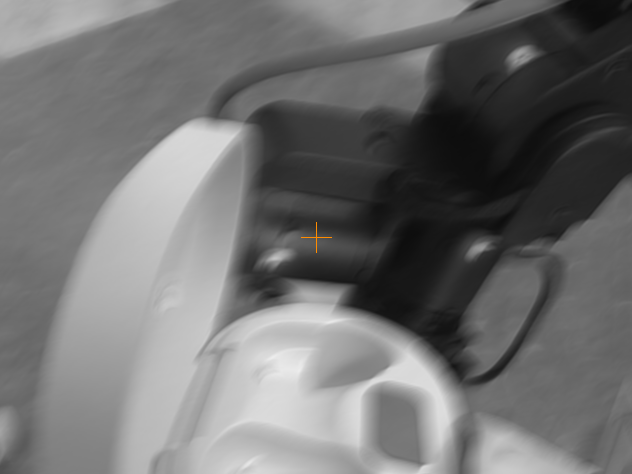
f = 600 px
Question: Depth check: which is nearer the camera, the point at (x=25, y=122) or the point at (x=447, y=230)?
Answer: The point at (x=447, y=230)

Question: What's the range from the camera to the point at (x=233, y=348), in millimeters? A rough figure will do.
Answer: ~96 millimeters

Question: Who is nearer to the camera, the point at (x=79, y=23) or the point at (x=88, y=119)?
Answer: The point at (x=88, y=119)

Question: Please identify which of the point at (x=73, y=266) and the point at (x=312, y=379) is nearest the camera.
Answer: The point at (x=312, y=379)

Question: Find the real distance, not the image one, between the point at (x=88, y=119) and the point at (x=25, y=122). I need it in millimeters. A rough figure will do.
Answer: ~61 millimeters

